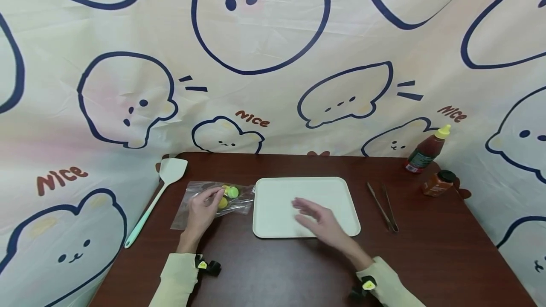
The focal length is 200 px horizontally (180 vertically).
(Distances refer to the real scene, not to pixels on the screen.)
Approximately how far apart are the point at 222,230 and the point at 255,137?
0.332m

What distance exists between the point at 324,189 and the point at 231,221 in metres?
0.304

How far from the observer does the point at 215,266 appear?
47.9 cm

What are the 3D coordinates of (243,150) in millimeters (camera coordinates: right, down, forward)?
(-132, -17, 777)

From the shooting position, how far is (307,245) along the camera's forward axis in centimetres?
53.8

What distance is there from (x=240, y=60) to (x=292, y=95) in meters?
0.157

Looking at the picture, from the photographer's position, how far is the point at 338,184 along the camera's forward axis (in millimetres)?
668

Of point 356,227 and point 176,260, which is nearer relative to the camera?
point 176,260

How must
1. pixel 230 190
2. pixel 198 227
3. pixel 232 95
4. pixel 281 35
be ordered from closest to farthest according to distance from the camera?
pixel 281 35
pixel 198 227
pixel 232 95
pixel 230 190

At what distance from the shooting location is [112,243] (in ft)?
1.619

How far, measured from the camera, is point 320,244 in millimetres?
543

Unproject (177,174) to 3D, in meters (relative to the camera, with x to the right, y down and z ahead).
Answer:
(-0.335, 0.075, 0.678)

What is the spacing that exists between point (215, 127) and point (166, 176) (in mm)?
248

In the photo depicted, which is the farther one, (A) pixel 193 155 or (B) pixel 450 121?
(A) pixel 193 155

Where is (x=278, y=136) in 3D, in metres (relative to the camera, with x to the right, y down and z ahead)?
(0.001, -0.067, 0.694)

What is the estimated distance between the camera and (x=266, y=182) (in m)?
0.672

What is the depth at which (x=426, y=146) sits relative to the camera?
0.656 m

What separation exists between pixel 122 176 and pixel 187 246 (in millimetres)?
255

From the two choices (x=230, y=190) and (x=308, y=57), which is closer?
(x=308, y=57)

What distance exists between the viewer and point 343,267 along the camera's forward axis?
1.672 feet

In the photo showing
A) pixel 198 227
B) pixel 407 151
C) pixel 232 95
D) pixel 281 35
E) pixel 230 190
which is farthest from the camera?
pixel 407 151

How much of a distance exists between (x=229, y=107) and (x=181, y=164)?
281 millimetres

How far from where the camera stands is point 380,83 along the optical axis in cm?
57.1
